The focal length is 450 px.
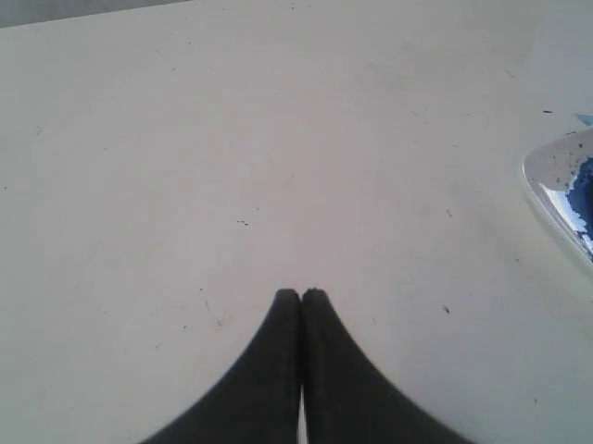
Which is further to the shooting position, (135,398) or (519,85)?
(519,85)

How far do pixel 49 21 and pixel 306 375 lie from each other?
0.695 meters

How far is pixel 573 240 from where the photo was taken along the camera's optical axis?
10.38 inches

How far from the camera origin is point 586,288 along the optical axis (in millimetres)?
247

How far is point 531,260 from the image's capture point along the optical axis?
0.864ft

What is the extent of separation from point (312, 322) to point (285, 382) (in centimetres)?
2.2

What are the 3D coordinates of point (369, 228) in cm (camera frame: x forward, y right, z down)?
(29.2, 4.8, 1.7)

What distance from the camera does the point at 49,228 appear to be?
32.0cm

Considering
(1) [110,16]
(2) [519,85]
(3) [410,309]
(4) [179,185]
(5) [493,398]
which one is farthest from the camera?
(1) [110,16]

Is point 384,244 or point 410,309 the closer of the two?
point 410,309

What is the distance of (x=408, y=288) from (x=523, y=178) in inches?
4.27

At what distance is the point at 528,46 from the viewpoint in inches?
17.61

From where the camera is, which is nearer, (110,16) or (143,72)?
(143,72)

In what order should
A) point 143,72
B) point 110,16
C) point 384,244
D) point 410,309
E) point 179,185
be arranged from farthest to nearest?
point 110,16
point 143,72
point 179,185
point 384,244
point 410,309

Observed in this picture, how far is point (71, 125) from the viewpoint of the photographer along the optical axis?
42.1 cm

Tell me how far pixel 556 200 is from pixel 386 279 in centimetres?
12.0

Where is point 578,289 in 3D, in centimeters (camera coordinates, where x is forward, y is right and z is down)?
(24.7, 15.2, 4.7)

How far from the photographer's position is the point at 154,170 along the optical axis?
1.177 feet

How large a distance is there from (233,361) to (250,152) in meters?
0.177

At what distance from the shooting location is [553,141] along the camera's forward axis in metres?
0.307

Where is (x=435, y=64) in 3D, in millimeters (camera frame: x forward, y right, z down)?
(439, 135, -131)

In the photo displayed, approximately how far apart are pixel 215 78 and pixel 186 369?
31.3 centimetres

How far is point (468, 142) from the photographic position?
1.137 feet
